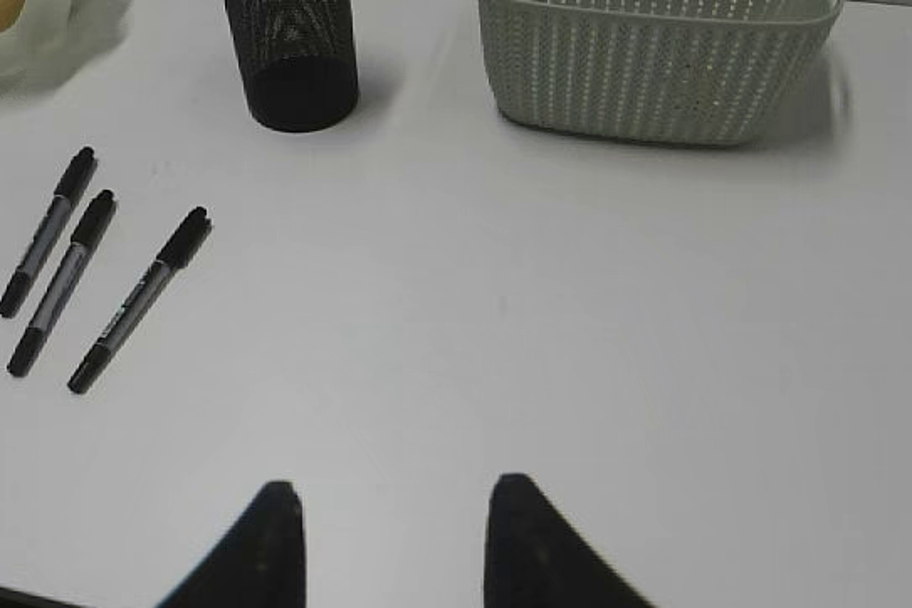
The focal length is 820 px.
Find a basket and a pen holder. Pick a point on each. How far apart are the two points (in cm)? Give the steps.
Basket: at (655, 57), depth ~ 44.3 cm
Pen holder: at (289, 69), depth ~ 49.3 cm
Offset across the image ~ 20.3 cm
Depth offset = 49.3 - 44.3 = 5.0 cm
Total distance = sqrt(offset across the image**2 + depth offset**2) = sqrt(20.3**2 + 5.0**2) = 20.9 cm
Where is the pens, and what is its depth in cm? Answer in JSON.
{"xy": [61, 279], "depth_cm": 45.0}
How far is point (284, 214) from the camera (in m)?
0.481
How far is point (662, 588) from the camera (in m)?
0.335
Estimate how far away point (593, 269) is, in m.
0.440
